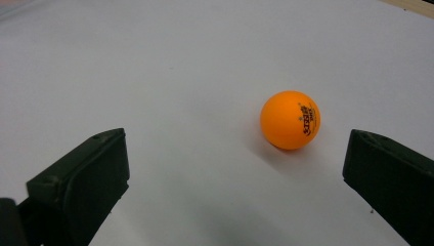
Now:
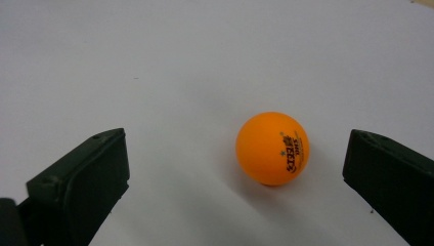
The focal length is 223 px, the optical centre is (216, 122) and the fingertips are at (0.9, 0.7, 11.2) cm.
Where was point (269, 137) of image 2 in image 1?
[288, 107]
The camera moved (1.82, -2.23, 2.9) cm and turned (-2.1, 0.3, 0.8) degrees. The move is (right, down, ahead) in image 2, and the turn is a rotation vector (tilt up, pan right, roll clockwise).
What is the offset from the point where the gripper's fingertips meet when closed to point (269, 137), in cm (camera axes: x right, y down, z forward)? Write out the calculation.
Same point in image 1: (288, 107)
Lens distortion: small
Corrected for the turn = (288, 107) rotated by (2.1, -0.3, -0.8) degrees = (287, 98)
Parallax in y = 98 - 137 = -39 px
Pixels from centre = 98 - 122 = -24 px
Depth = (focal length * move down - pixels from centre * move ahead) / parallax = (223 * (-2.23) - (-24) * 2.9) / (-39) = (-497.29 - (-69.6)) / (-39) = -427.69 / (-39) = 11.0 cm
Right of the camera = (x - centre x) * depth / focal length = (269 - 216) * 11.0 / 223 = 2.6 cm
Down from the camera = (y - centre y) * depth / focal length = (137 - 122) * 11.0 / 223 = 0.7 cm
From the fingertips = (right, down, depth) - fingertips = (2.6, 0.7, 11.0) - (0.9, 0.7, 11.2) = (1.7, 0.0, -0.2) cm
Is that point where the fingertips would close? yes
